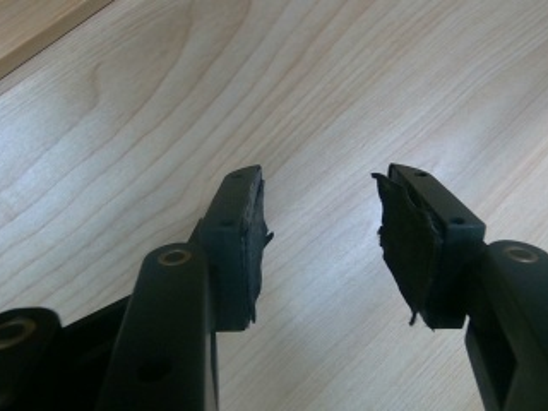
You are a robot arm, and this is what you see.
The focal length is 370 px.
Along the camera's viewing axis, the surface at (314, 79) is 17.8 cm out.
In this image, the depth of the surface at (115, 141) is roughly 16.4 cm.
Measured from the camera, the farther of the surface at (285, 237) and the surface at (194, 247) is the surface at (285, 237).
Of the surface at (543, 71) and the surface at (110, 45), the shallower in depth is the surface at (110, 45).
